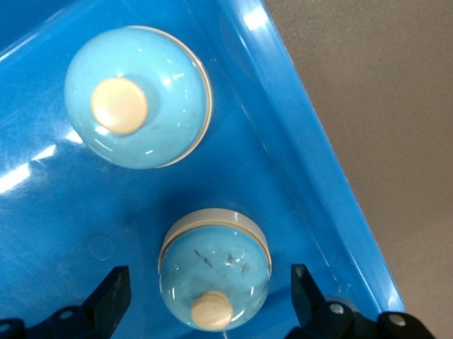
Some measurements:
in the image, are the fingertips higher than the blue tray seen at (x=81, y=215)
No.
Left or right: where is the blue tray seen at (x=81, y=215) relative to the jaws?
Should be left.
